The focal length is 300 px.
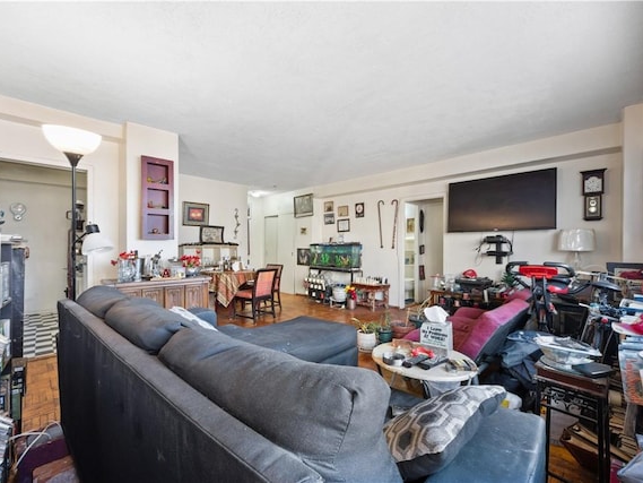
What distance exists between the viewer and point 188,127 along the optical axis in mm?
3623

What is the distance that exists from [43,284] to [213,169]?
11.4 feet

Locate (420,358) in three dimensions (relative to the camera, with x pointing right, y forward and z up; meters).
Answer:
(0.63, 1.91, -0.74)

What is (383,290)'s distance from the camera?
5829mm

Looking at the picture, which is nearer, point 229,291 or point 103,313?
point 103,313

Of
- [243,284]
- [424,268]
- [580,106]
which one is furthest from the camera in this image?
[424,268]

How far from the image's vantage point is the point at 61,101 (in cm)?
297

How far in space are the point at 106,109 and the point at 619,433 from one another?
15.6 feet

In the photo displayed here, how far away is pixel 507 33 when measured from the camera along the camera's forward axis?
2010mm

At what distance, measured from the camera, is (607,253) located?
380 cm

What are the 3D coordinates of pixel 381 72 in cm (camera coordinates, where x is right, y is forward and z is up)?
(49, 247, 138)

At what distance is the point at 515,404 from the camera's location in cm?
198

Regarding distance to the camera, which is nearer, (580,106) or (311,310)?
(580,106)

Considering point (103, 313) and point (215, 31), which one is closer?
point (103, 313)

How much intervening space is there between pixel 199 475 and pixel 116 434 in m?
0.63

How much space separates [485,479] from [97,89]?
3.77 metres

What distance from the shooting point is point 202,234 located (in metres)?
6.26

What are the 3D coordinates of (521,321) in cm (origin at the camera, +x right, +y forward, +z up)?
(178, 269, -72)

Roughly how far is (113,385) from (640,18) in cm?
342

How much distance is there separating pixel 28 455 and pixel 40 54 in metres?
2.69

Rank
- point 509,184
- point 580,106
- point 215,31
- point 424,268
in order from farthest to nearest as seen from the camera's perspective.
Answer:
point 424,268 → point 509,184 → point 580,106 → point 215,31

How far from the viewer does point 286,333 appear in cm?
240

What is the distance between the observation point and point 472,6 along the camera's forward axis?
177 cm
